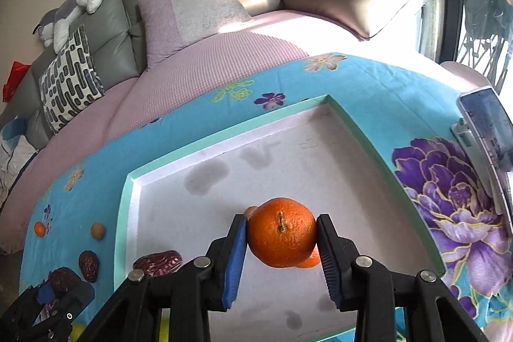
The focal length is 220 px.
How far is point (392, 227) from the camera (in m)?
0.17
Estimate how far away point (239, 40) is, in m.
0.52
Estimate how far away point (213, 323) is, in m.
0.15
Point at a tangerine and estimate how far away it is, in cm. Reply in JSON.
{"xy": [282, 237], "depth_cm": 10.5}
